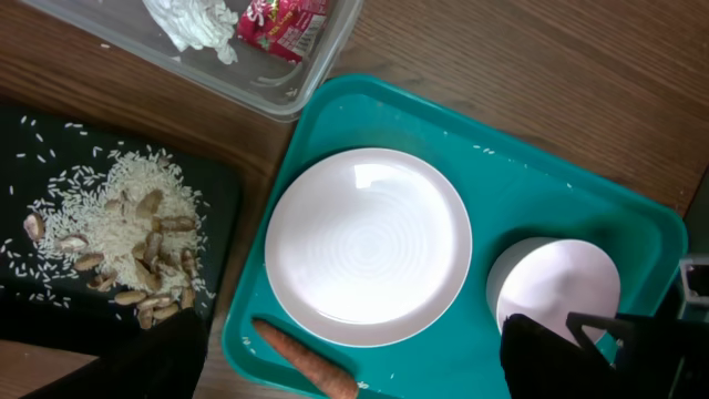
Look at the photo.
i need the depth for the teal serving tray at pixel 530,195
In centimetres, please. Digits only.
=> 35.0
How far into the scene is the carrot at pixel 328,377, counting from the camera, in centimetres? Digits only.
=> 34.1
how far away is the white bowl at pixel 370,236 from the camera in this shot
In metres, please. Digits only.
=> 0.337
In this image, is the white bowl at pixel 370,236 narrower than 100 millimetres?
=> No.
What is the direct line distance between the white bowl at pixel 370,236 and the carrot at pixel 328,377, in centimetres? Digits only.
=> 14.0
